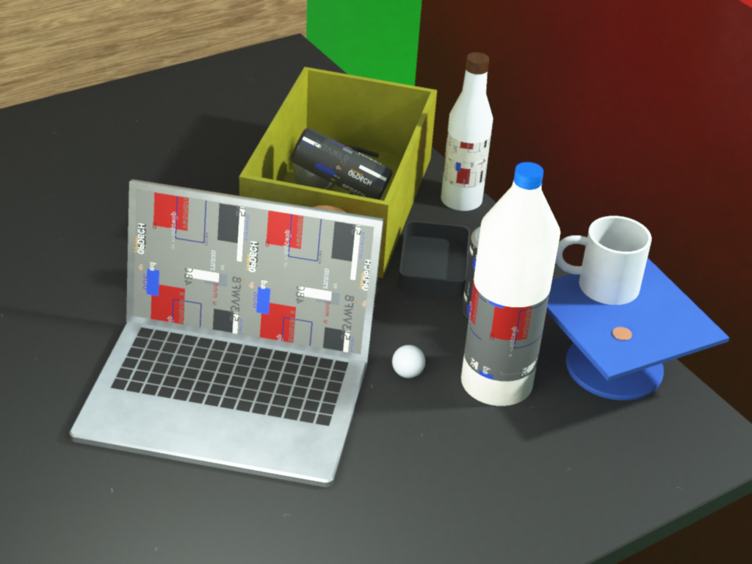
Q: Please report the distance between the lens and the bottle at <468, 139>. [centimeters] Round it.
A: 181cm
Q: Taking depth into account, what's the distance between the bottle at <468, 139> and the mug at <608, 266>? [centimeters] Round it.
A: 34cm
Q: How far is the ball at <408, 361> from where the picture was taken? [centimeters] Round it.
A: 158cm
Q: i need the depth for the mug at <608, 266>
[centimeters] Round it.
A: 156cm
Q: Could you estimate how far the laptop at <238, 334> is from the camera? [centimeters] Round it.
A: 162cm
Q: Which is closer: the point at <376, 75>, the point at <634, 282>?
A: The point at <634, 282>
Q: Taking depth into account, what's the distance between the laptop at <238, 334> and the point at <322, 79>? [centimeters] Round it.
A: 49cm
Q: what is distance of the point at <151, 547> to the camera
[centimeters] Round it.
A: 138cm
